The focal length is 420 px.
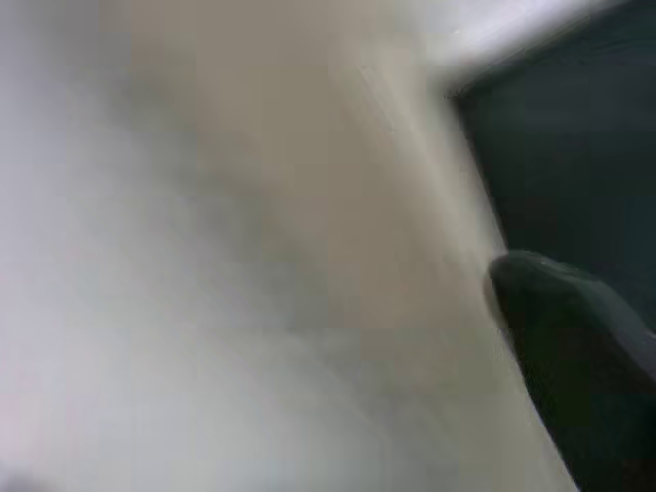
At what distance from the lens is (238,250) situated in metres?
0.12

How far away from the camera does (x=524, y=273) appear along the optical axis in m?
0.07

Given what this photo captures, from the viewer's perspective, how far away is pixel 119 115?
11.0 cm

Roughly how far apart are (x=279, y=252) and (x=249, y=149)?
0.097 feet

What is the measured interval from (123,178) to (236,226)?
0.03 m

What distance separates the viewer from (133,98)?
4.29 inches

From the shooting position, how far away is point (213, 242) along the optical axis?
0.12 m

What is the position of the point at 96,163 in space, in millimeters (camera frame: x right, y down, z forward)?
(-64, -22, 112)

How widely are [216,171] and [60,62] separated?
0.05 meters

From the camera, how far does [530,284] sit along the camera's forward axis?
0.264ft

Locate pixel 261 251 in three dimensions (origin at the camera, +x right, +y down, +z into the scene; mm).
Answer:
(-20, 2, 118)

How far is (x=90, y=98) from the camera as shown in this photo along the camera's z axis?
108 millimetres

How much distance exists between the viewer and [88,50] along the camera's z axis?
0.348 ft

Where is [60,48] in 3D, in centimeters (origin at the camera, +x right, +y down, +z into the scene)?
(-6.9, -5.0, 10.5)

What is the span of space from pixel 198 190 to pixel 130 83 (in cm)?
3.2

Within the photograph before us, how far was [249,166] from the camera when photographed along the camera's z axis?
113mm
